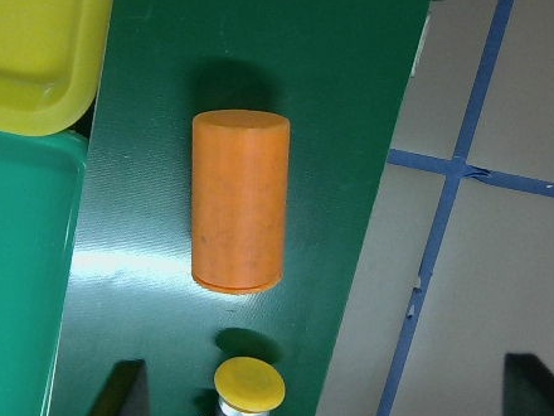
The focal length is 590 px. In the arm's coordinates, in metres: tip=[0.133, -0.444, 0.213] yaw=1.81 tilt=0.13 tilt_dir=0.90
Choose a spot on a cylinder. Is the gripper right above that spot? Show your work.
Cylinder: pixel (241, 146)
Going straight down, the gripper lands at: (282, 226)
Gap right in the picture ≈ -0.019 m
Gap up in the picture ≈ 0.042 m
Picture right, in the arm's axes = (cos(yaw), sin(yaw)) = (cos(1.81), sin(1.81)) = (-0.237, 0.972)
Picture up, in the arm's axes = (-sin(yaw), cos(yaw)) = (-0.972, -0.237)
Move = gap right · picture right + gap up · picture up = -0.019 · (-0.237, 0.972) + 0.042 · (-0.972, -0.237) = (-0.036, -0.028) m
New position = tip + move = (0.133, -0.444) + (-0.036, -0.028) = (0.097, -0.472) m
Length of the move = √((-0.036)² + (-0.028)²) = 0.046 m
Lined up (within 0.02 m)? 0.046 ≥ 0.02, so no
